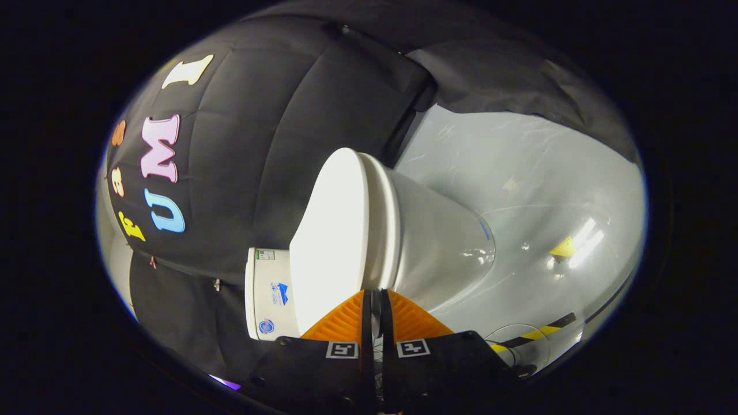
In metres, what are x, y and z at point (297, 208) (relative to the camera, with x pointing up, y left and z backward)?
(0.036, 0.358, -0.834)

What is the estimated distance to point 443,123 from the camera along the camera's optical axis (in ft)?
2.04

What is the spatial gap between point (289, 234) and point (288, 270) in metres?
0.50

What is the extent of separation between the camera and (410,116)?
2.216ft

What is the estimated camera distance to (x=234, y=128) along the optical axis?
1.511 feet

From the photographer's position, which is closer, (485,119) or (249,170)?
(485,119)

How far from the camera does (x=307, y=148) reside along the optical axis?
63.2 centimetres

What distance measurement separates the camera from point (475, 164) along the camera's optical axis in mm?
522

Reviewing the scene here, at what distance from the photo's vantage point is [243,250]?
0.93 metres

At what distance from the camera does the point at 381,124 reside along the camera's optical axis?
64.9 cm

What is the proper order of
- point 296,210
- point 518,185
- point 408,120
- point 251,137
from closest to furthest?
point 518,185
point 251,137
point 408,120
point 296,210

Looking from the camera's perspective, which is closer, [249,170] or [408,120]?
[249,170]

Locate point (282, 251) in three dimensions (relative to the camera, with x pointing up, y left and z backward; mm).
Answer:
(-130, 286, -538)

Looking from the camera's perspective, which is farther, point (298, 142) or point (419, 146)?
point (419, 146)

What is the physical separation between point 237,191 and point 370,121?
641 millimetres

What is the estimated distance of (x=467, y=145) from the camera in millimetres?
545

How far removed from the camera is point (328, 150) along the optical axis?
2.193ft

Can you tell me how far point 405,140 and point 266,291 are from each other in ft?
2.78

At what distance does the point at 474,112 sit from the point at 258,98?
0.74 metres

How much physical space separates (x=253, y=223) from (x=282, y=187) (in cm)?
29.9

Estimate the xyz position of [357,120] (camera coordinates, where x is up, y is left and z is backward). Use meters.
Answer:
(0.395, 0.060, -0.609)

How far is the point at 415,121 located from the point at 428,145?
0.531 ft

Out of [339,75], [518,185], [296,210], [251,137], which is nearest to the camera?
[518,185]
